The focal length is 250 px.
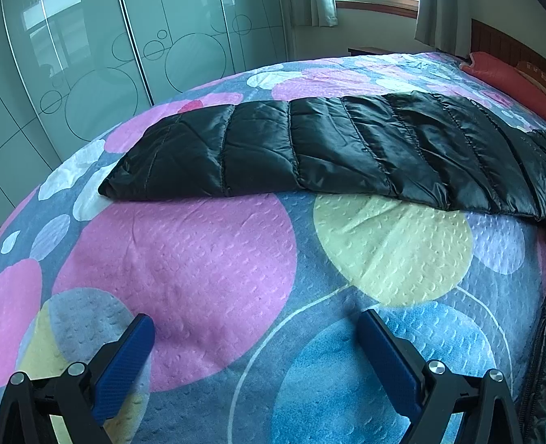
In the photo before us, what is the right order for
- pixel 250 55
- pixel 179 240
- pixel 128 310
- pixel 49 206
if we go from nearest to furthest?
1. pixel 128 310
2. pixel 179 240
3. pixel 49 206
4. pixel 250 55

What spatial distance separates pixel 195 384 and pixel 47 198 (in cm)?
25.7

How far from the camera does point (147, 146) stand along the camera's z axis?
180 mm

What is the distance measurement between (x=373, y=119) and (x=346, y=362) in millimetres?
181

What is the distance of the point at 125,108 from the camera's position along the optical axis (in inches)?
52.05

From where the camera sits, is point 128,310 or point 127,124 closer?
point 128,310

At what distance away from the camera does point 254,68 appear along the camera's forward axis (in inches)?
73.25

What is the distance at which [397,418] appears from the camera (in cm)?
6.8

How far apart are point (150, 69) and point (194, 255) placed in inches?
68.90

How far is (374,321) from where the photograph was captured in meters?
0.09

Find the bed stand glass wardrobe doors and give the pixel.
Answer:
[70, 75]

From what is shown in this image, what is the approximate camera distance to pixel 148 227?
0.15 meters

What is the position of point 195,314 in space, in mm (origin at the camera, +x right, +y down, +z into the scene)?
(-37, 43, 107)

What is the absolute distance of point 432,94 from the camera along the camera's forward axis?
197mm

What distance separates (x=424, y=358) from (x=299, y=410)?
61 millimetres

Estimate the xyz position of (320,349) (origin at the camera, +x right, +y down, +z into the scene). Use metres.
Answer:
(0.021, 0.053, 0.095)

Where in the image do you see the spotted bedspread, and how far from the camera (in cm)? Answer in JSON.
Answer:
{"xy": [213, 258], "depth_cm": 12.9}

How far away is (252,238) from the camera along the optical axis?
138 millimetres

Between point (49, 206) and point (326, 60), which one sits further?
point (326, 60)
